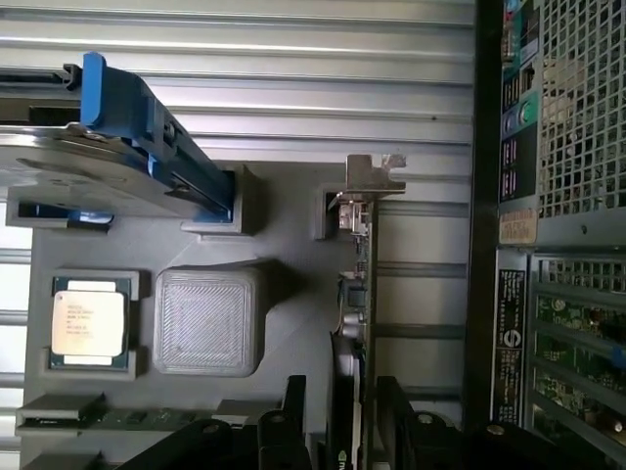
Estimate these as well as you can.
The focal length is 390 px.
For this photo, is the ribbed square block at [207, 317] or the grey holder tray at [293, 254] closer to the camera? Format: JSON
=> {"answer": "ribbed square block"}
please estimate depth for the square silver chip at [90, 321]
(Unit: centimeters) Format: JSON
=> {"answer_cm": 22.5}
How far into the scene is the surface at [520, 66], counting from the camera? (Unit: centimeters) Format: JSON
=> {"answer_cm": 21.2}
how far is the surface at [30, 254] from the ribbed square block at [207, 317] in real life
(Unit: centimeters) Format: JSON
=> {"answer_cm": 21.2}
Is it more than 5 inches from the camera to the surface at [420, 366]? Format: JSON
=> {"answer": true}
